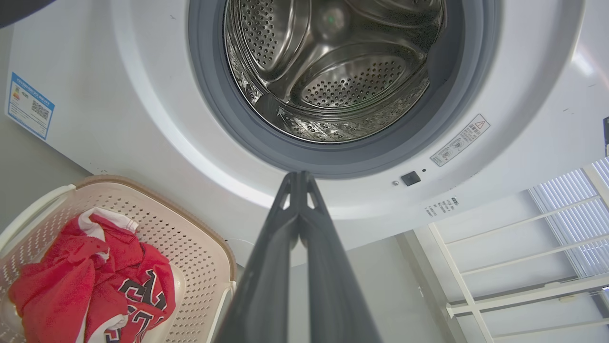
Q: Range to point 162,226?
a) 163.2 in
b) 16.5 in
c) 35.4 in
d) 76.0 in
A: b)
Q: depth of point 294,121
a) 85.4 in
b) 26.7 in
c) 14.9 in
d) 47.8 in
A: b)
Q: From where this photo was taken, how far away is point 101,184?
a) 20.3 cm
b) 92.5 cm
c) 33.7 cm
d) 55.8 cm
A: c)
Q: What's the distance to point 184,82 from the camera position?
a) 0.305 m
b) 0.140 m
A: a)
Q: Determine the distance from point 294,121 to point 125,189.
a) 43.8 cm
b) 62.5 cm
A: a)
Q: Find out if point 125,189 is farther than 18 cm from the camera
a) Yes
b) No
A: a)
